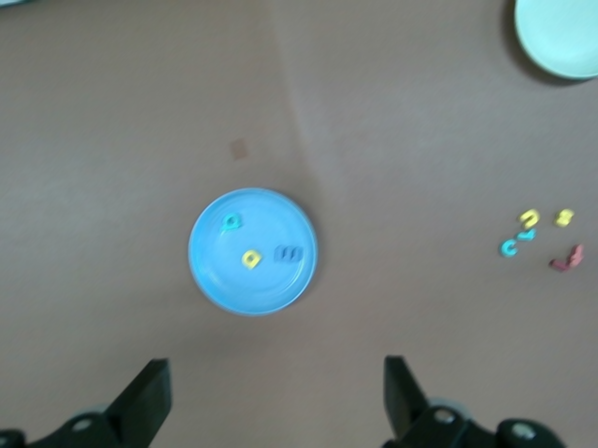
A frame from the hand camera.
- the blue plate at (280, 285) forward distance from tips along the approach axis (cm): 41.4
